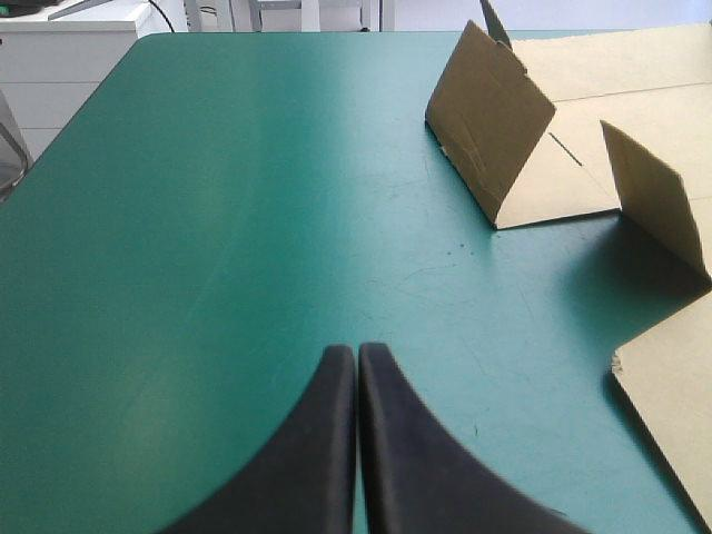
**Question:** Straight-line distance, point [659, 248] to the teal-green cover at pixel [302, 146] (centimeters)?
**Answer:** 30.9

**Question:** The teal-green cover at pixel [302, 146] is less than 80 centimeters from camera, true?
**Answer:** Yes

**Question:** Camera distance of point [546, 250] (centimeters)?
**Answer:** 40.6

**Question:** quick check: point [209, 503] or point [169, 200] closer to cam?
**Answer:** point [209, 503]

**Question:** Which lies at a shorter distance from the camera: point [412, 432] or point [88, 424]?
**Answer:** point [412, 432]

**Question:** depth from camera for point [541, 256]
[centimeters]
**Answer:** 40.1

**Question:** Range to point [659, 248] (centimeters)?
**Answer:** 40.5

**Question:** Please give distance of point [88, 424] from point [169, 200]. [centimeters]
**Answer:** 20.3

